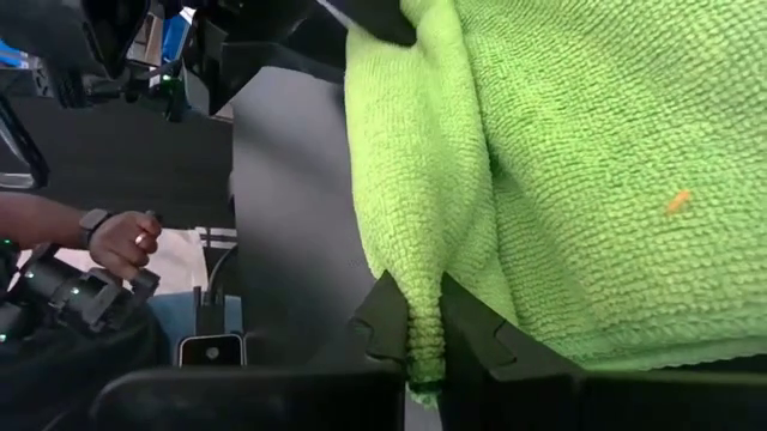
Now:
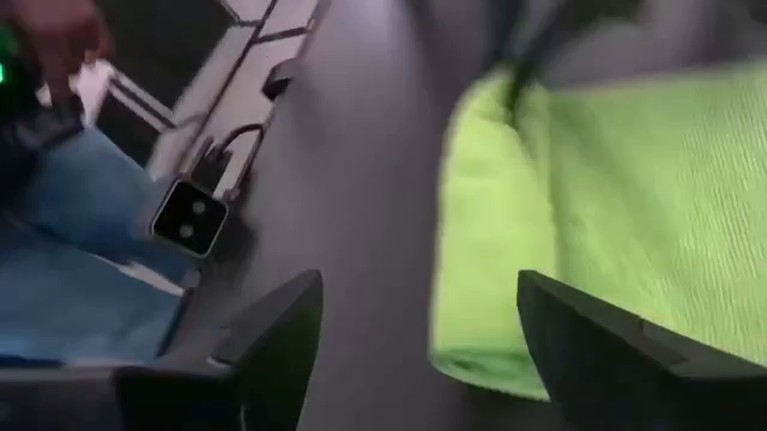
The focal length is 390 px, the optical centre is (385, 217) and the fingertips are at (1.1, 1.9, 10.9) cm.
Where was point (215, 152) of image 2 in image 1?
[208, 296]
